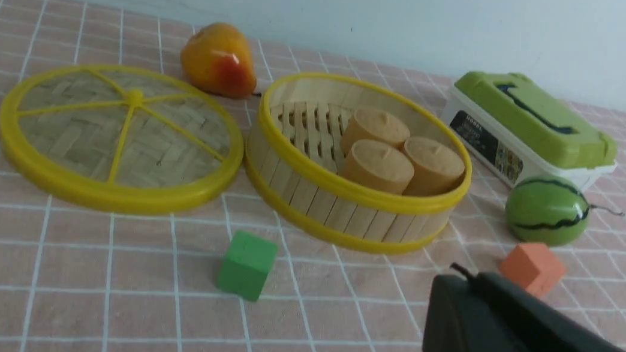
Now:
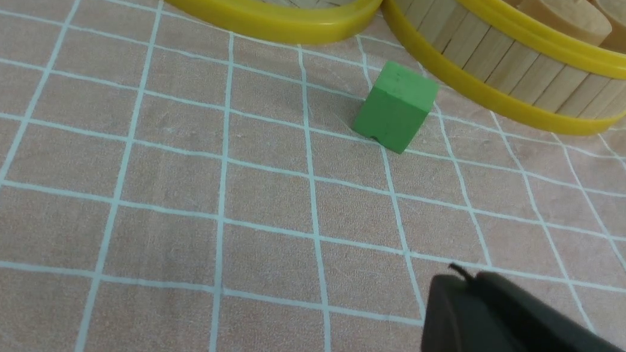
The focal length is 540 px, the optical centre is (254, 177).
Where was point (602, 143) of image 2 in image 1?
[425, 256]
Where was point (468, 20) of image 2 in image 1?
[301, 181]
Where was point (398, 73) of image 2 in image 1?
[245, 241]
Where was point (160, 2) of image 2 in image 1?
[49, 198]
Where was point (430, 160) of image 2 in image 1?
[280, 303]
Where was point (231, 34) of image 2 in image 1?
[112, 216]
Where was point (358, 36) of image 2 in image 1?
[223, 195]
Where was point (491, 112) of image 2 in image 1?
[333, 246]
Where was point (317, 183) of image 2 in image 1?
[184, 345]
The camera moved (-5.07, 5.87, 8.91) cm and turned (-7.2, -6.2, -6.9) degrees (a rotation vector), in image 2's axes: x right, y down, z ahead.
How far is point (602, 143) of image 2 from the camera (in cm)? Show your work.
Same point in image 1: (425, 256)
Lens distortion: small
With the camera's turn undone = (425, 256) rotated by (7.2, 6.2, 6.9) degrees = (482, 213)
Disparity in x = 482 − 602 = -120 px
Pixels from centre = 482 − 254 = 228 px
Depth = (focal length × move right − pixels from centre × move ahead) / disparity = (540 × (-5.07) − 228 × 8.91) / (-120) = (-2737.8 − 2031.48) / (-120) = -4769.28 / (-120) = 39.7 cm
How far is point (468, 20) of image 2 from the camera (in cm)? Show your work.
Same point in image 1: (301, 181)
Lens distortion: small
With the camera's turn undone = (301, 181) rotated by (7.2, 6.2, 6.9) degrees = (364, 122)
Disparity in x = 364 − 468 = -104 px
Pixels from centre = 364 − 254 = 110 px
Depth = (focal length × move right − pixels from centre × move ahead) / disparity = (540 × (-5.07) − 110 × 8.91) / (-104) = (-2737.8 − 980.1) / (-104) = -3717.9 / (-104) = 35.7 cm
